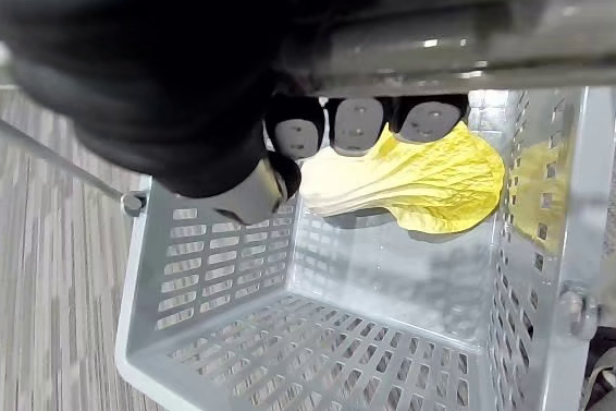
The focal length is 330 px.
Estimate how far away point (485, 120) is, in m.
0.325
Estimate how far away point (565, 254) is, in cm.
13.4
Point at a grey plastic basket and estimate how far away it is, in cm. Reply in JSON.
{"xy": [297, 313], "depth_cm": 34.1}
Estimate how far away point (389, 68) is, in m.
0.067
